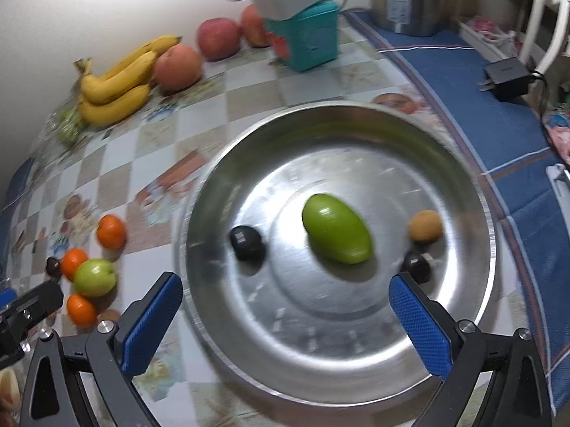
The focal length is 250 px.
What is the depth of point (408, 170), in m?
0.19
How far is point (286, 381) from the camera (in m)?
0.12
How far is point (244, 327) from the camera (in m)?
0.16
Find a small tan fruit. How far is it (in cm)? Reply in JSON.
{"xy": [425, 226], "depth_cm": 15.4}
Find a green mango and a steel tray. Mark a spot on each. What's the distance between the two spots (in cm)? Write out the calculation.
Green mango: at (336, 229), depth ≈ 15.4 cm
Steel tray: at (365, 353), depth ≈ 13.9 cm
Difference in the image plane ≈ 8.9 cm
Depth difference = 15.4 - 13.9 = 1.5 cm
Total distance = √(difference in the image plane² + depth difference²) = √(8.9² + 1.5²) = 9.0 cm
